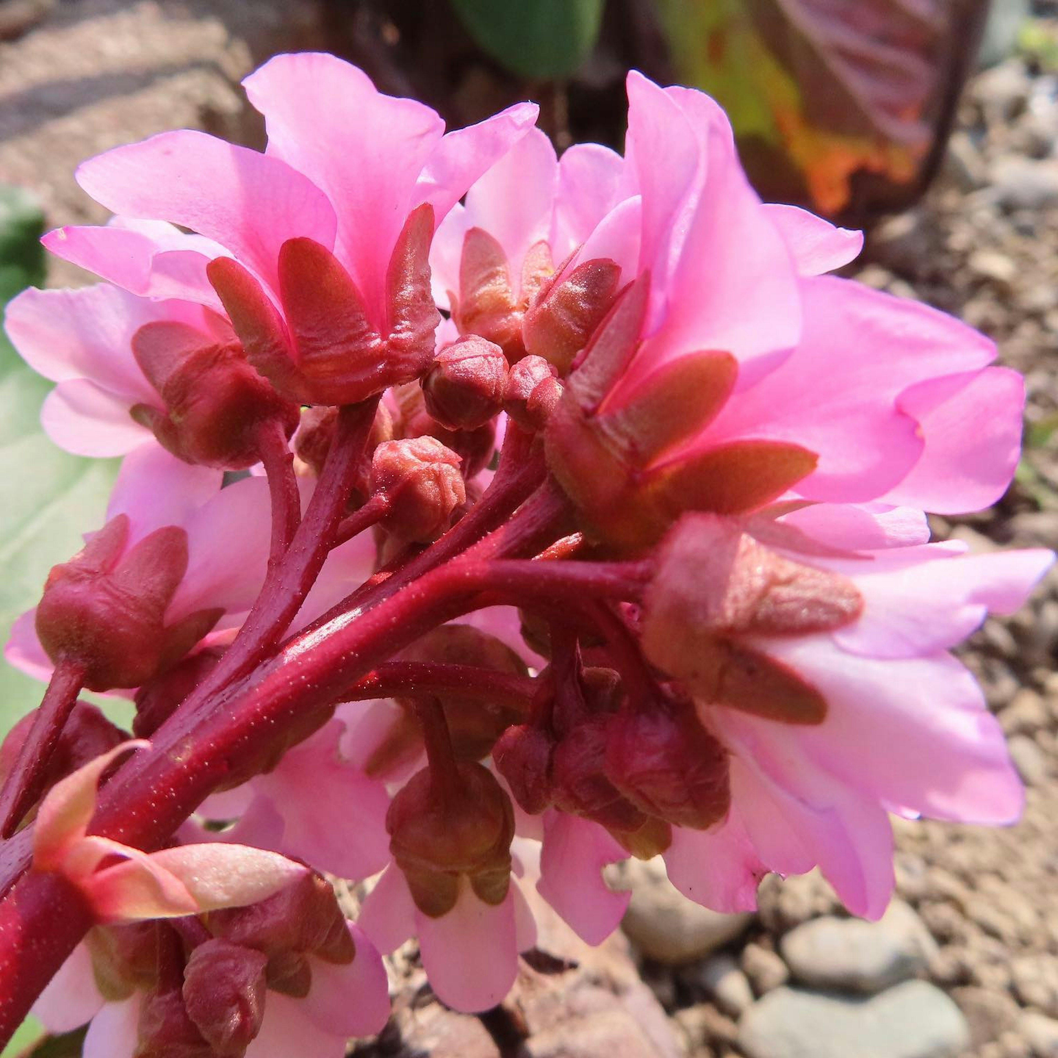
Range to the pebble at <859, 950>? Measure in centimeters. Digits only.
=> 25.9
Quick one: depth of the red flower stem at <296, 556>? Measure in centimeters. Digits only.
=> 14.0
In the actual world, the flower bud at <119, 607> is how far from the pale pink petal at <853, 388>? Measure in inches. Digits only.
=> 2.4
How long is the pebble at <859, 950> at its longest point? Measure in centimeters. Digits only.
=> 2.2
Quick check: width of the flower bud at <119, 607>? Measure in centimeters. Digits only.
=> 1.2
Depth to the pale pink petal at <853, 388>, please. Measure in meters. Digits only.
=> 0.127
